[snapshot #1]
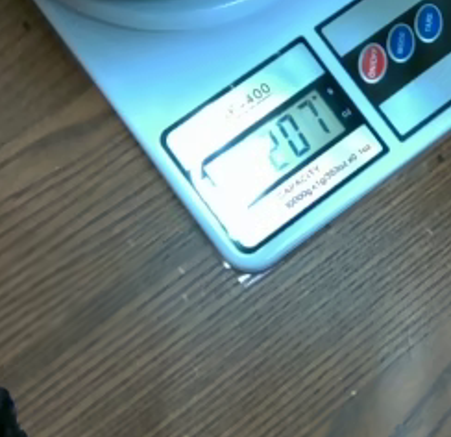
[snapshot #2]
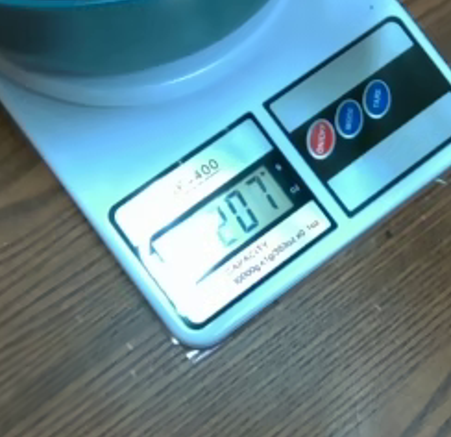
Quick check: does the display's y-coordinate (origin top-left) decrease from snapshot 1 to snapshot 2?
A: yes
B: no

B

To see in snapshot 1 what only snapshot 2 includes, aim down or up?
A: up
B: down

A

